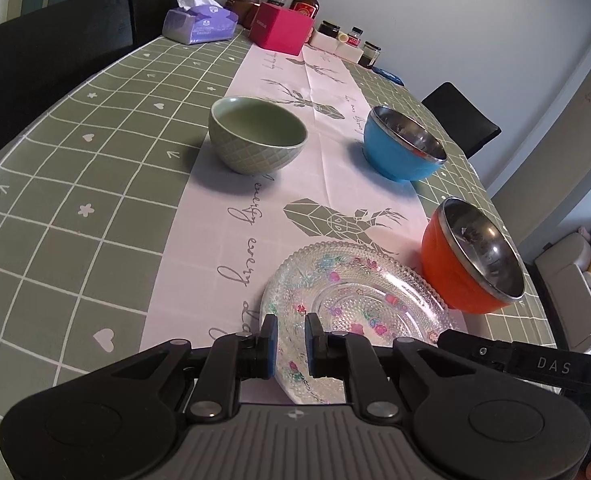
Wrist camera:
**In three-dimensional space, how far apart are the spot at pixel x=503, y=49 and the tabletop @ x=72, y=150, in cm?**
I get 154.0cm.

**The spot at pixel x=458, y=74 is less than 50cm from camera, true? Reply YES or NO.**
NO.

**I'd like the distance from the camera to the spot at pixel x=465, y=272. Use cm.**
Estimated at 22.7cm.

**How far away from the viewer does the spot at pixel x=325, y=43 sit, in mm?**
The camera is 901mm from the spot at pixel x=325, y=43.

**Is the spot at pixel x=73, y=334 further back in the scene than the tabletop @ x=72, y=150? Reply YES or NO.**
NO.

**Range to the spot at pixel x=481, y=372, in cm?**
6.5cm from the camera.

